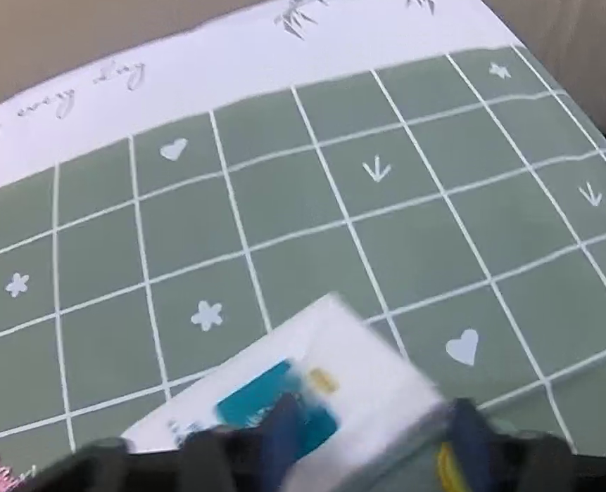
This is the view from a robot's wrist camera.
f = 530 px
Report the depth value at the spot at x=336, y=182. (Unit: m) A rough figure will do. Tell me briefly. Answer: Measured from the camera, the spot at x=336, y=182 is 0.24 metres away.
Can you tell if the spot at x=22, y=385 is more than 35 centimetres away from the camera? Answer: nope
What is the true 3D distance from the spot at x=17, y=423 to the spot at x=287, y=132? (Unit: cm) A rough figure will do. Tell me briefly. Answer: The real-world distance between the spot at x=17, y=423 and the spot at x=287, y=132 is approximately 19 centimetres.
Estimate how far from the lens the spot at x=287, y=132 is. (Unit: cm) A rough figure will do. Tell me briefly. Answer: In camera coordinates, the spot at x=287, y=132 has a depth of 26 centimetres.
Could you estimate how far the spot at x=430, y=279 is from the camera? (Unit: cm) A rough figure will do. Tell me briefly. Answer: The spot at x=430, y=279 lies at roughly 21 centimetres from the camera.
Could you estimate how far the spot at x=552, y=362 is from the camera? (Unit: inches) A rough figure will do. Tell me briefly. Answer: The range from the camera to the spot at x=552, y=362 is 7 inches.
